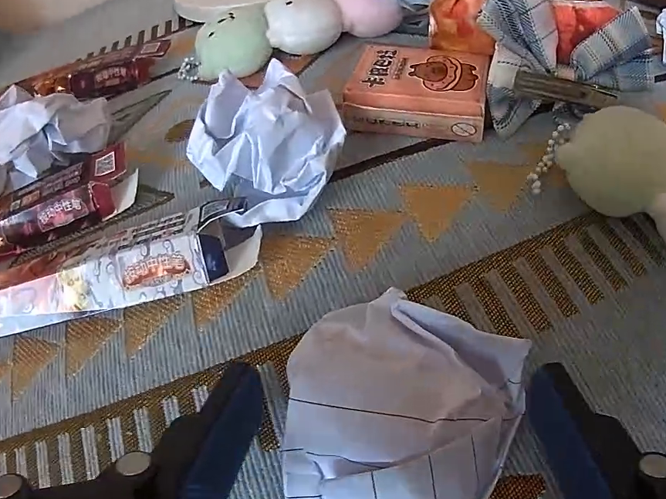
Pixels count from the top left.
the orange box aperture needed	2.2 inches
